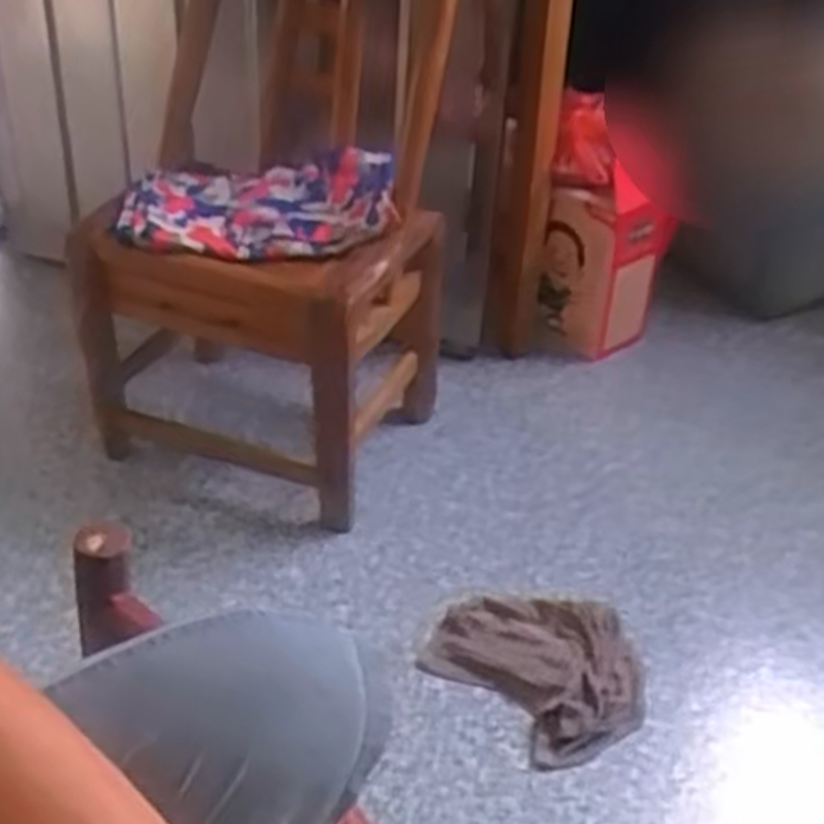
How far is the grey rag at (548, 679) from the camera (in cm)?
105.7
